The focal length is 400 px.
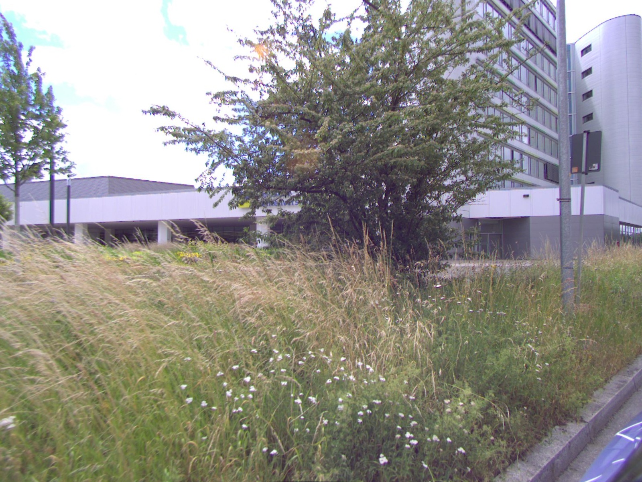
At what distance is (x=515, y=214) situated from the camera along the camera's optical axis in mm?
34376

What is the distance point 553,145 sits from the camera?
5054 centimetres

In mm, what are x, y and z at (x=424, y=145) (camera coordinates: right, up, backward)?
(1329, 1182, -5138)

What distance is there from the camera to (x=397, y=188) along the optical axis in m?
8.10

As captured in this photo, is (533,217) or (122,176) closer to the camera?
(533,217)

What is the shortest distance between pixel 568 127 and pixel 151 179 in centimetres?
5210

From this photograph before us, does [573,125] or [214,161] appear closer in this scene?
[573,125]

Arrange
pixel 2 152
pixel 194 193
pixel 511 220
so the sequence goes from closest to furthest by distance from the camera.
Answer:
pixel 2 152 → pixel 194 193 → pixel 511 220

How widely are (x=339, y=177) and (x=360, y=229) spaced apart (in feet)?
8.81

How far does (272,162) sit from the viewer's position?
7184mm

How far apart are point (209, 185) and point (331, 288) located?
399 cm

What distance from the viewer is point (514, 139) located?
42051 mm

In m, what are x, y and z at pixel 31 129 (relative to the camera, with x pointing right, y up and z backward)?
(-7.56, 2.81, -10.16)

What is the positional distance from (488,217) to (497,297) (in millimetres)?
32606

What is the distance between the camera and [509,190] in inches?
1349

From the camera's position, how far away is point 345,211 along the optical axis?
8.42 meters

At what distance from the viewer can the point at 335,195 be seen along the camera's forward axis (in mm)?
8192

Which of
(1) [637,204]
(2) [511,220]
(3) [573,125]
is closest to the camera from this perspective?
(3) [573,125]

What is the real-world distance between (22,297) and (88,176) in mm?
52585

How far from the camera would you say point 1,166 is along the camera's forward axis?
31.7 ft

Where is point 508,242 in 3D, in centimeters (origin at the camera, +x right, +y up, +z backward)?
(1695, -14, -3662)

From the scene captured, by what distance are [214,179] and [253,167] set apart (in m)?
1.65

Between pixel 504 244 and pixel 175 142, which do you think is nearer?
pixel 175 142
